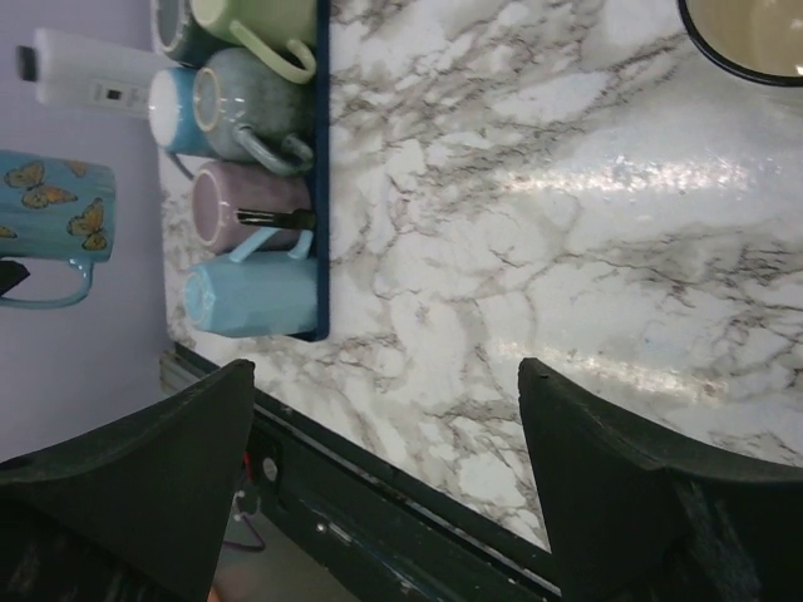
**Question:** Would the NumPy slice img[:, :img.shape[1] // 2] include the dark grey mug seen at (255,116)?
**Answer:** yes

**Question:** To slide the dark grey mug to the horizontal centre of the photo, which way should it move, left or right?
**Answer:** right

